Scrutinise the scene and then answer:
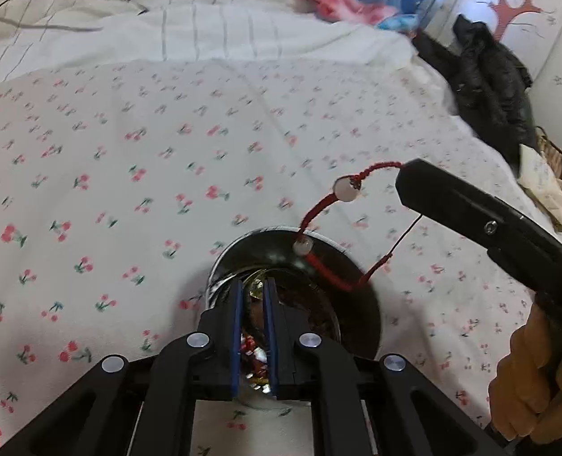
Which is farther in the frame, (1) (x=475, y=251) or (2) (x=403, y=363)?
(1) (x=475, y=251)

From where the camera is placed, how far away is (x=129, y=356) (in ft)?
0.391

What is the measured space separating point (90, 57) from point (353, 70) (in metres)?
0.458

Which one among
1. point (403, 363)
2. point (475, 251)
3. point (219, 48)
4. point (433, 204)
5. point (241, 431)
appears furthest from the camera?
point (219, 48)

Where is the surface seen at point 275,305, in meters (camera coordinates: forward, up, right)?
(0.097, -0.028, -0.002)

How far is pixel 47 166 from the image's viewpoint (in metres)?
0.151

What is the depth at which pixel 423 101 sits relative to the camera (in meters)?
0.552

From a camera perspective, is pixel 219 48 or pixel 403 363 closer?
pixel 403 363

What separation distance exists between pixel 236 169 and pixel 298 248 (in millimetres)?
105

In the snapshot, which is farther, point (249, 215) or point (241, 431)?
point (249, 215)

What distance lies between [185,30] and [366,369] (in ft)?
1.622

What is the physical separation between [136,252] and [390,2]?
4.308 ft

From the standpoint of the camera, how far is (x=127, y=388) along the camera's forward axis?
0.191 feet

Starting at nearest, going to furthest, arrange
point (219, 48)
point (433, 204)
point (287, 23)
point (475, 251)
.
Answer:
point (433, 204) < point (475, 251) < point (219, 48) < point (287, 23)

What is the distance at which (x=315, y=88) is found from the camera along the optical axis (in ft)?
1.173

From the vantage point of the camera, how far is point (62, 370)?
95 millimetres

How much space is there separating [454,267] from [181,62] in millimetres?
429

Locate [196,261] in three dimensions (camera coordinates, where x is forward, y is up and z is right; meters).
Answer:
(0.172, -0.022, -0.054)

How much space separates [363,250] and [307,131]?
0.491 ft

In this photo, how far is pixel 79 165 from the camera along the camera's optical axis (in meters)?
0.167

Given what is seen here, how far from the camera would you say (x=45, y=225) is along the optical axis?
0.131 m

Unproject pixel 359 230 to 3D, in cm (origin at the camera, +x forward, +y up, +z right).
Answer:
(23.4, -0.2, 6.9)

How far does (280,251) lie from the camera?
0.161 metres
